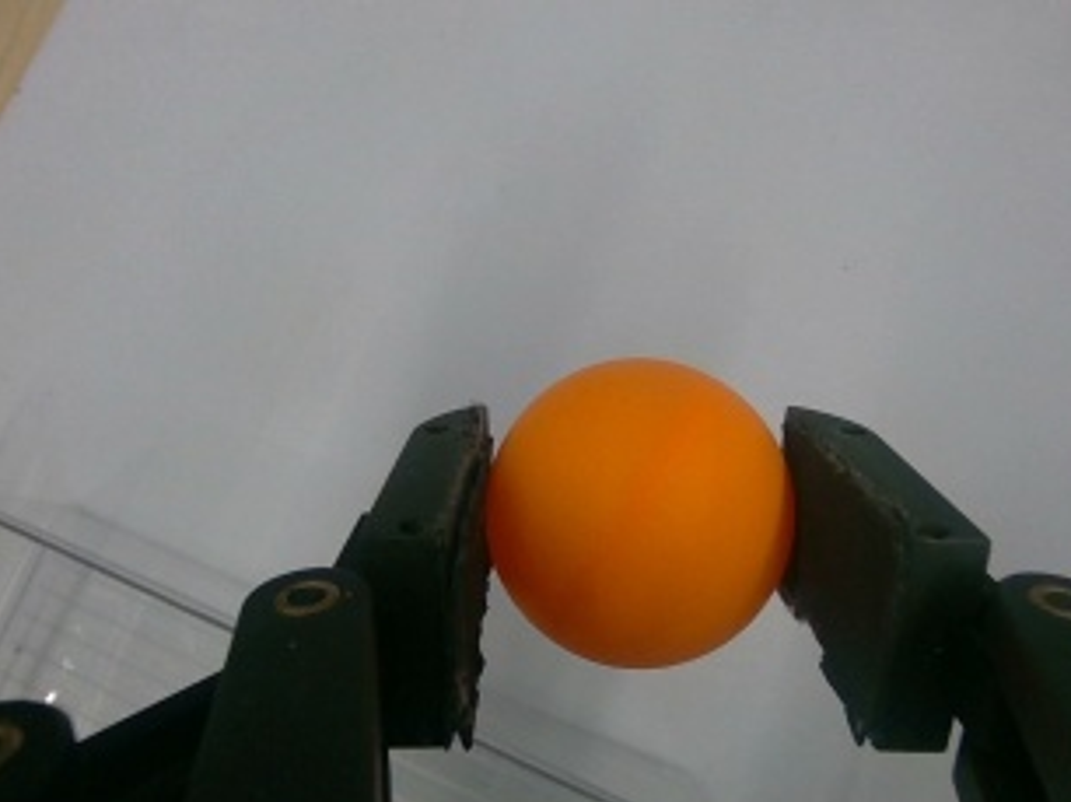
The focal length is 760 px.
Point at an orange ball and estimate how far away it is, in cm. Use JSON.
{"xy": [638, 488], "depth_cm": 7.7}
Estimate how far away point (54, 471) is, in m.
0.292
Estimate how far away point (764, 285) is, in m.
0.257
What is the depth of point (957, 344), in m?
0.240
